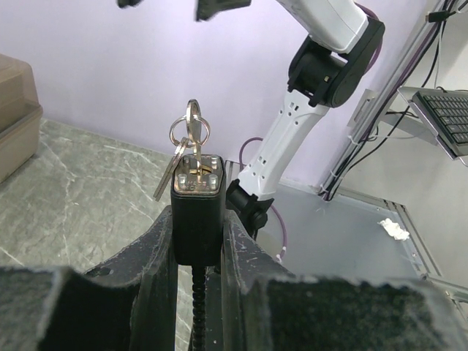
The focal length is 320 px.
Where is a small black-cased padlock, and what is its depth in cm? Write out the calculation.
Location: (197, 191)
Edge pixels: (172, 210), (224, 210)
Span in the image = 224 - 172 = 52 px
True span ≈ 1.9 cm
Depth = focal length × true span / span in the image = 320 × 1.9 / 52 = 11.7 cm
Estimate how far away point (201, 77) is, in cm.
77.1
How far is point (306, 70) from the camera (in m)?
0.47
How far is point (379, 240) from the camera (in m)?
0.82
